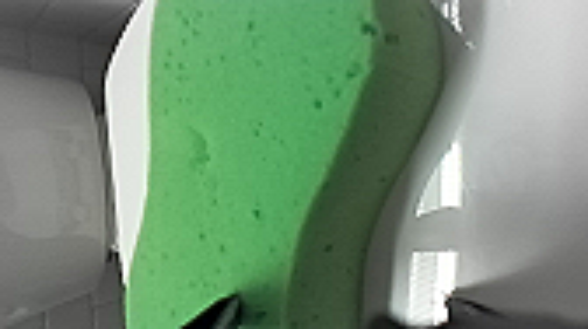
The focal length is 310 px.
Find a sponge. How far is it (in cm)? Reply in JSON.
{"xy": [257, 159], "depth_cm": 10.6}
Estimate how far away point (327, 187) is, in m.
0.094
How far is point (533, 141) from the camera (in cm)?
9.7
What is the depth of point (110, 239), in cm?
44.0
